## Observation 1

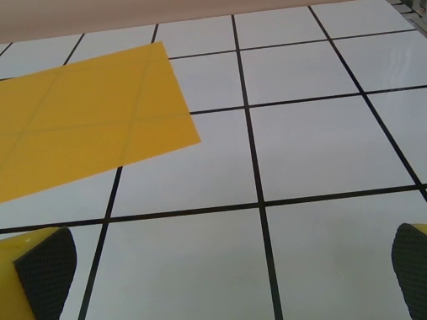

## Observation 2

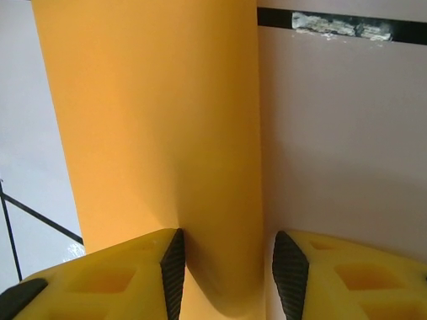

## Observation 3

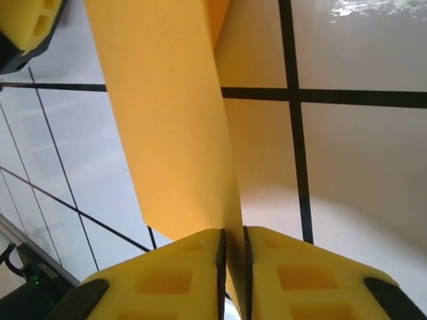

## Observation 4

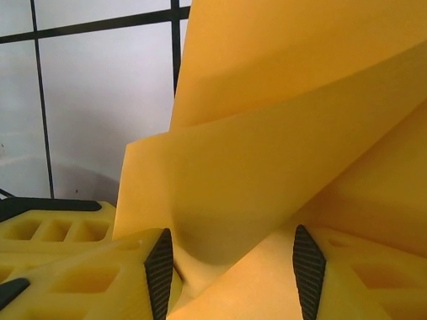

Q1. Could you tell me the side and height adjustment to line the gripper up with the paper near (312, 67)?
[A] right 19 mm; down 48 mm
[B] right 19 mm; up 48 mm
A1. [B] right 19 mm; up 48 mm

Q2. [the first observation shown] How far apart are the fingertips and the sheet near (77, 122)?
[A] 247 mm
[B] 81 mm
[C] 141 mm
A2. [A] 247 mm

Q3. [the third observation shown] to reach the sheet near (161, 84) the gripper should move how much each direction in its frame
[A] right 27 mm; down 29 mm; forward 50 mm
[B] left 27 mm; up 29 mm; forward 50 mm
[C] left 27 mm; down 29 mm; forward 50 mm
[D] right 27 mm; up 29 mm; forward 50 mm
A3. [B] left 27 mm; up 29 mm; forward 50 mm

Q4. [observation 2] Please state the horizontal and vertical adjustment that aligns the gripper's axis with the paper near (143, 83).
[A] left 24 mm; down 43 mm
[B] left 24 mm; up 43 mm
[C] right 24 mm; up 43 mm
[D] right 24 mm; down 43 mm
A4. [B] left 24 mm; up 43 mm

